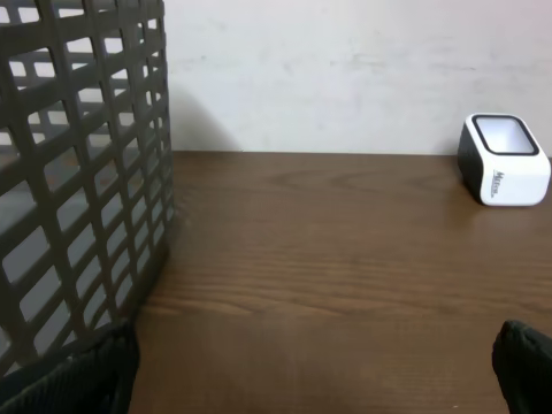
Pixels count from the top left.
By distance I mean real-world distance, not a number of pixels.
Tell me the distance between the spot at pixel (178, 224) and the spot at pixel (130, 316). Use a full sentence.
A straight line from the spot at pixel (178, 224) to the spot at pixel (130, 316) would be 158 millimetres long.

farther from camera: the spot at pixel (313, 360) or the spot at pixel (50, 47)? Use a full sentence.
Of the spot at pixel (313, 360) and the spot at pixel (50, 47), the one with the larger depth is the spot at pixel (313, 360).

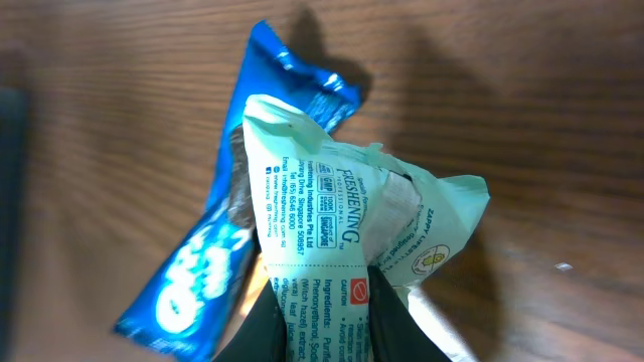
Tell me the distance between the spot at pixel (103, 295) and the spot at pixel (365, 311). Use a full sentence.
A straight line from the spot at pixel (103, 295) to the spot at pixel (365, 311) would be 274 millimetres long.

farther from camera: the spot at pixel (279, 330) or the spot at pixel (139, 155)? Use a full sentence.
Of the spot at pixel (279, 330) and the spot at pixel (139, 155), the one with the larger depth is the spot at pixel (139, 155).

